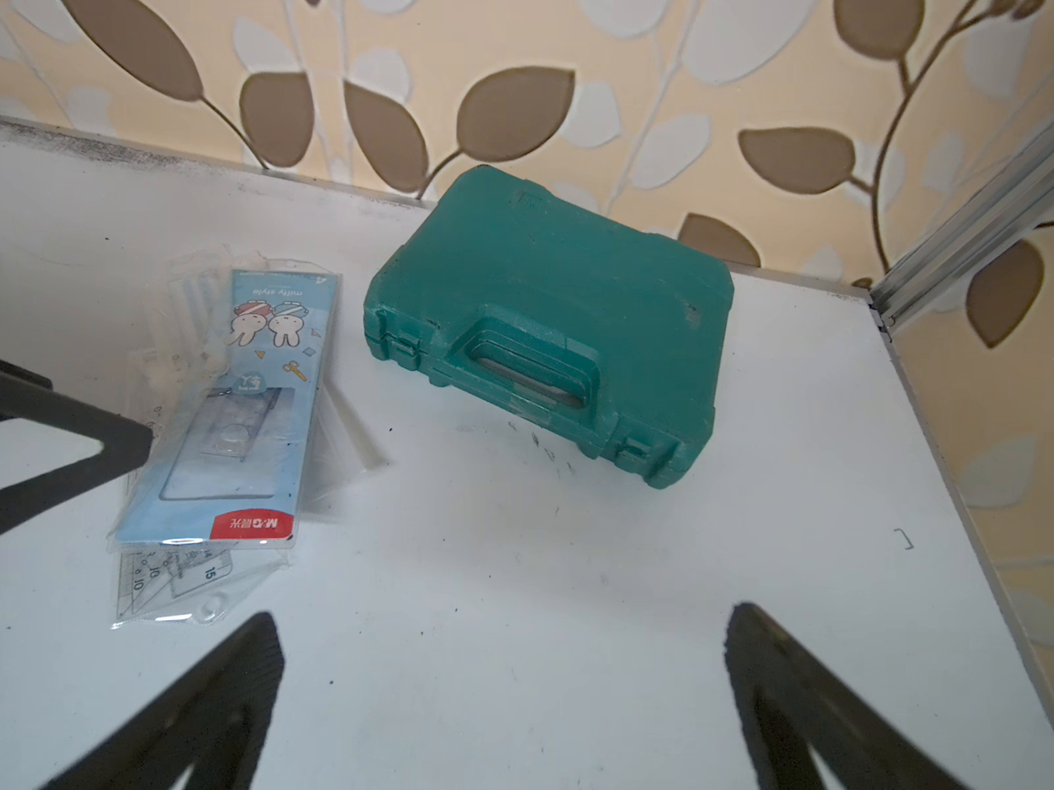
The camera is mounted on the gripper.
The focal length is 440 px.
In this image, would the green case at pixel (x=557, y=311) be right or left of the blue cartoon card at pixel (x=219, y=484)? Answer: right
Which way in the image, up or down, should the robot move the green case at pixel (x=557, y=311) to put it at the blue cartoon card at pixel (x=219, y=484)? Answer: down
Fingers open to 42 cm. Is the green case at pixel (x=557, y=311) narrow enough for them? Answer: yes
